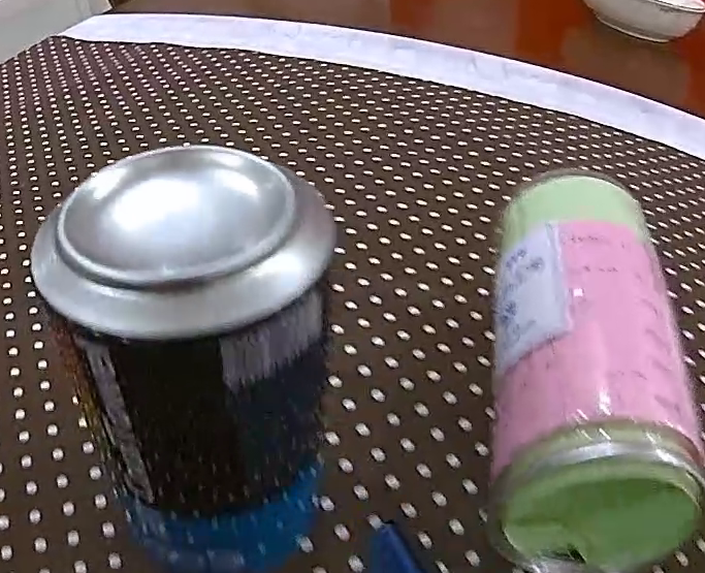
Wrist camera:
Depth to the surface at (300, 423), please. [inches]
=> roughly 5.0 inches
Is the surface at (530, 192) further back in the scene than the surface at (141, 355)? (yes/no)
=> yes
Verify: the surface at (399, 65) has smaller depth from the camera than the surface at (375, 313). (yes/no)
=> no
How far is the surface at (412, 390) from me, looking through this camera, in inches?
=> roughly 8.3 inches
From where this photo was taken, how far away is the surface at (361, 177), in inches?
=> roughly 12.1 inches
Distance from the surface at (300, 423) to the surface at (375, 313), in inches?
=> roughly 4.4 inches
